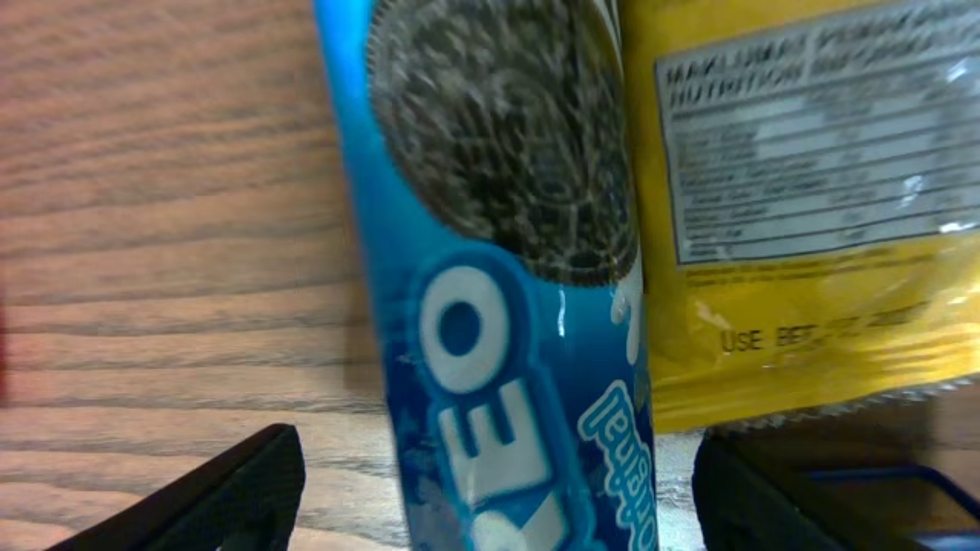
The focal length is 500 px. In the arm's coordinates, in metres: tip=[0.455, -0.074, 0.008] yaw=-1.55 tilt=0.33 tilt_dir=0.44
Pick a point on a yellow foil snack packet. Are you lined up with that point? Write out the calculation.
Yellow foil snack packet: at (804, 100)
Where the gripper would land: (488, 451)
Offset right in the picture ≈ 0.044 m
Offset up in the picture ≈ 0.062 m
Picture right, in the arm's axes = (cos(yaw), sin(yaw)) = (cos(-1.55), sin(-1.55)) = (0.021, -1.000)
Picture up, in the arm's axes = (-sin(yaw), cos(yaw)) = (1.000, 0.021)
Move = offset right × picture right + offset up × picture up = 0.044 × (0.021, -1.000) + 0.062 × (1.000, 0.021) = (0.063, -0.043) m
Target = tip + move = (0.455, -0.074) + (0.063, -0.043) = (0.518, -0.117) m
Distance to move = √(0.063² + (-0.043)²) = 0.076 m
Lined up (within 0.02 m)? 0.076 ≥ 0.02, so no
